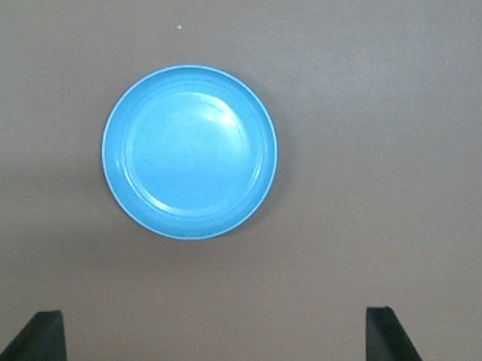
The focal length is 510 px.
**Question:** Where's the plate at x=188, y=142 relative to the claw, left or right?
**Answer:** left

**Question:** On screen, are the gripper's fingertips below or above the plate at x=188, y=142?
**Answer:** below

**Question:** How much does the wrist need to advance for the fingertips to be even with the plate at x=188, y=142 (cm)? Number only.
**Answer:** 42.9

